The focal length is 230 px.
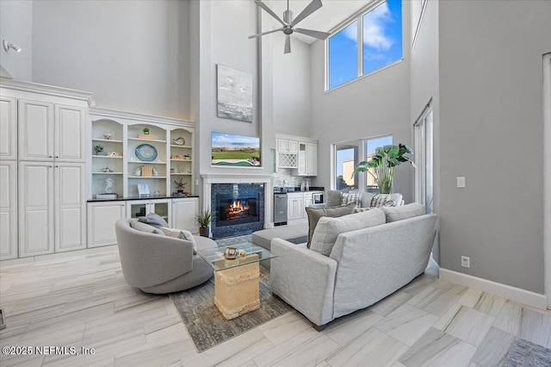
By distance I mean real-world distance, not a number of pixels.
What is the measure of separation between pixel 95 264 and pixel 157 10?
17.6 ft

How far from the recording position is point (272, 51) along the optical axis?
6.48 meters

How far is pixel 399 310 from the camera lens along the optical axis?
2182 mm

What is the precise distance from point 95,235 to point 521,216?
19.2ft

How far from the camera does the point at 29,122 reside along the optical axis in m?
3.40

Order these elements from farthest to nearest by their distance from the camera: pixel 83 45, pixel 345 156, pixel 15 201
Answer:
pixel 345 156, pixel 83 45, pixel 15 201

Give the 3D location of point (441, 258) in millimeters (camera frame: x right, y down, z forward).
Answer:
(2114, 961, 2891)

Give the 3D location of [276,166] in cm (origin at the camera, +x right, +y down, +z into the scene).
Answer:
(4, -48, 652)

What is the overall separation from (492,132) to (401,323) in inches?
88.1

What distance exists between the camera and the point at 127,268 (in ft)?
8.08

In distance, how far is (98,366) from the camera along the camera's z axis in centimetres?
156

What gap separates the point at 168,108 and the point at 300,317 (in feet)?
16.9

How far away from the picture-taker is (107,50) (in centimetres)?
460

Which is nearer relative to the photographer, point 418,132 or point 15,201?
point 15,201

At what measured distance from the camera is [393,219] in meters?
2.48

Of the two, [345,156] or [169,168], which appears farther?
[345,156]

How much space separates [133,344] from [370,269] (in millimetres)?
2067

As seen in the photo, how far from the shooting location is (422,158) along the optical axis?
440 centimetres

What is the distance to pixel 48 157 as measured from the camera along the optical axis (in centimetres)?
352

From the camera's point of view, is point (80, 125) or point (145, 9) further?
point (145, 9)

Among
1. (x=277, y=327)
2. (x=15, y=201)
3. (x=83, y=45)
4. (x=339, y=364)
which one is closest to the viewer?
(x=339, y=364)

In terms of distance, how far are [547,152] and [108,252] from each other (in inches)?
237

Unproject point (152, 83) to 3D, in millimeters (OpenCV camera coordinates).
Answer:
(-2764, -2240, 5105)
